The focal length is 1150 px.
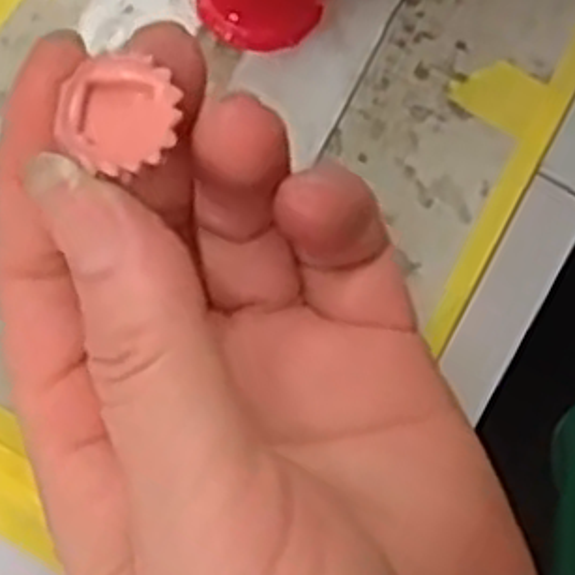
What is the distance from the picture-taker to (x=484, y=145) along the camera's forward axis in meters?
0.25

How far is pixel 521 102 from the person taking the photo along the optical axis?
0.26 meters

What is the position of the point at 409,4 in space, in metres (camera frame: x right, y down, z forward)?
(0.027, -0.063, 0.258)

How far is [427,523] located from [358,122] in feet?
0.30

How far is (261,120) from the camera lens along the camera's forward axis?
0.18 meters

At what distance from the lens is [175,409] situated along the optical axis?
16.9cm

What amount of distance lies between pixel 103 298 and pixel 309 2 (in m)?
0.10

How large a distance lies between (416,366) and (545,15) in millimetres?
96

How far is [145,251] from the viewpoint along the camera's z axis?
173 mm

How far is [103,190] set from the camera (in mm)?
172

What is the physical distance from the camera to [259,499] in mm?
169

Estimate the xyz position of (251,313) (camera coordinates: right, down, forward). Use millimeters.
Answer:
(-7, 5, 209)

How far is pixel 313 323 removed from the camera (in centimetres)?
21.0

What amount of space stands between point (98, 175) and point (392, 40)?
10.6 centimetres

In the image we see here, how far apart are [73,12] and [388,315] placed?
97 mm

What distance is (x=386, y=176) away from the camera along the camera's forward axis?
9.73 inches

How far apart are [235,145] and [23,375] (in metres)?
0.06

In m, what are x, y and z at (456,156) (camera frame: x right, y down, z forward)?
(0.036, -0.028, 0.251)
